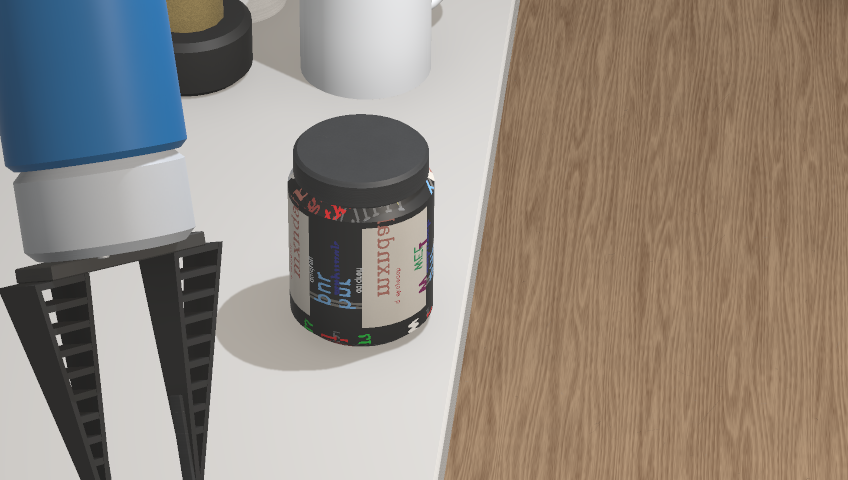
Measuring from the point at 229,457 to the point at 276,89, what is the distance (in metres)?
0.339

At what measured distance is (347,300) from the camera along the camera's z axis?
1.394m

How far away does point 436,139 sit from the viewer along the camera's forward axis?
5.181 feet

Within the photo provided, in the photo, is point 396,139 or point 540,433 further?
point 540,433

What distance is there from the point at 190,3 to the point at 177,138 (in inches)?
18.76

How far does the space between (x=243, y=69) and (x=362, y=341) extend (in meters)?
0.273

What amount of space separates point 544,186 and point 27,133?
1565 millimetres

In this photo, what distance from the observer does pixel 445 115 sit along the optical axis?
160.0 centimetres

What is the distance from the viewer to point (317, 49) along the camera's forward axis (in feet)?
5.277

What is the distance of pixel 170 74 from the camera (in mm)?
1129

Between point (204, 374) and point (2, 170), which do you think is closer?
point (204, 374)

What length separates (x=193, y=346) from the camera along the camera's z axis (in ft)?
3.886

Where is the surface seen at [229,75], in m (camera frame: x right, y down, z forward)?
(-0.111, -0.094, 1.614)

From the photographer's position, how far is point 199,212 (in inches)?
59.67

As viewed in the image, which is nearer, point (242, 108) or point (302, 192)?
point (302, 192)

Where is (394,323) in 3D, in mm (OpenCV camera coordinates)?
(-15, 42, 1406)

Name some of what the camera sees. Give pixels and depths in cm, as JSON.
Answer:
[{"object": "jar", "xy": [361, 230], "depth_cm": 137.0}]

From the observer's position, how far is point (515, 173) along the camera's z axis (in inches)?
105.20
